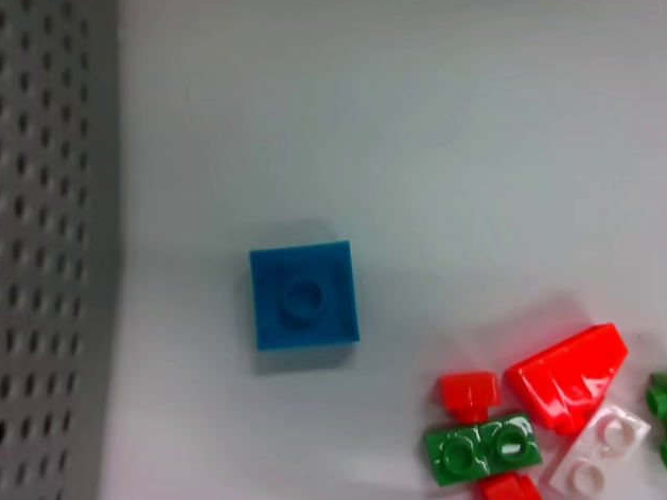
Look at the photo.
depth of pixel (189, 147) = 9 in
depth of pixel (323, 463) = 8 in
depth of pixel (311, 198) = 9 in
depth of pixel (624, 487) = 8 in
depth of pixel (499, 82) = 9 in
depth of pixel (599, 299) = 8 in
